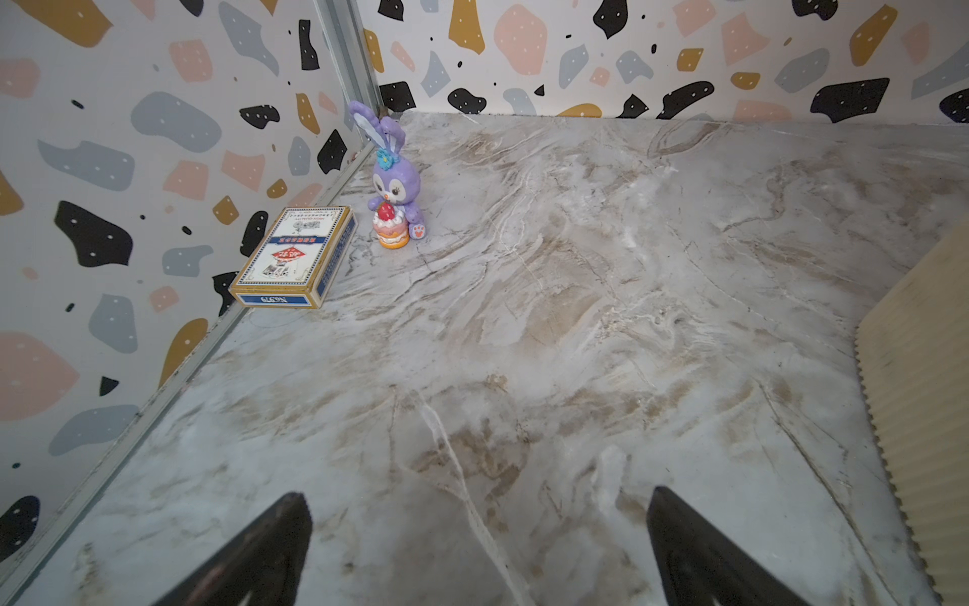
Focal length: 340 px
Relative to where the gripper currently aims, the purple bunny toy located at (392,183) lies 6.3 cm to the left and 5.6 cm up.
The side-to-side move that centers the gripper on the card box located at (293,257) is 13.6 cm to the left.
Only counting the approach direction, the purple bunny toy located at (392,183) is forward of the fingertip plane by 20.2 cm.
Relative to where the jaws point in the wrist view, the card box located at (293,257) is 1.1 cm up.
